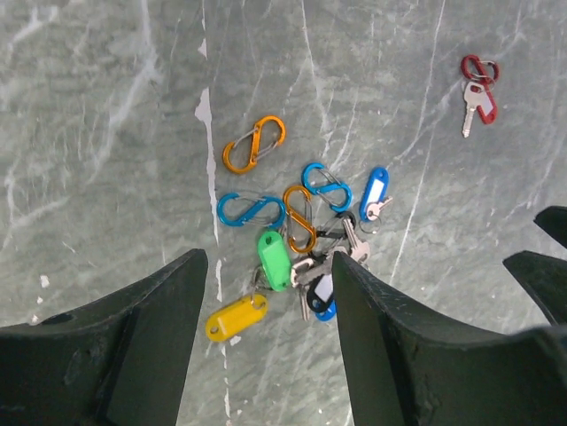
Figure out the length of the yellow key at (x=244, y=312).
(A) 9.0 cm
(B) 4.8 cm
(B) 4.8 cm
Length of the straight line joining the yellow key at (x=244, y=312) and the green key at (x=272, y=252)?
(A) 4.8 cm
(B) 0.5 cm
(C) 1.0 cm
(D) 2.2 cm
(A) 4.8 cm
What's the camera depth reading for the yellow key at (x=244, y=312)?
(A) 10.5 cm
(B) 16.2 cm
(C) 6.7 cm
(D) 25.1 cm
(D) 25.1 cm
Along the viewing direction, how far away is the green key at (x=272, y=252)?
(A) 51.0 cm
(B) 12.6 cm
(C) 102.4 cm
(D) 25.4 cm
(D) 25.4 cm
